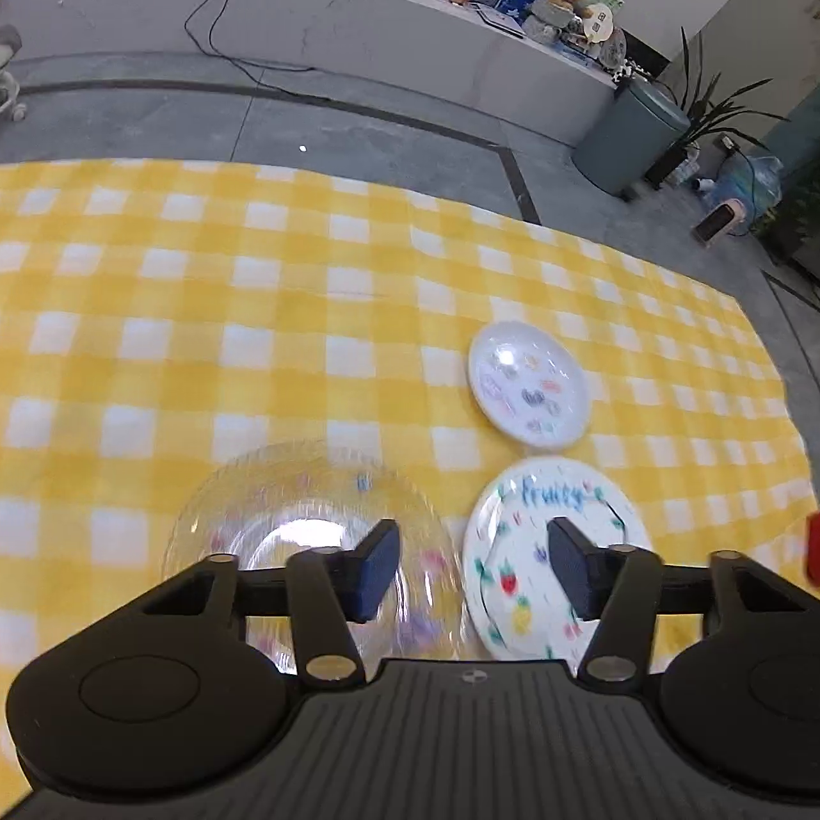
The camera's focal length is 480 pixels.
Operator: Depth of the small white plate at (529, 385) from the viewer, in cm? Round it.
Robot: 33 centimetres
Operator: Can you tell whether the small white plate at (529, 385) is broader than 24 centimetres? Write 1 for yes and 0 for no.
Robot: 0
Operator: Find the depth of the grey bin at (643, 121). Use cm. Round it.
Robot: 124 centimetres
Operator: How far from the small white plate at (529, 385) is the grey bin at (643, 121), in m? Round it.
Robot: 1.39 metres
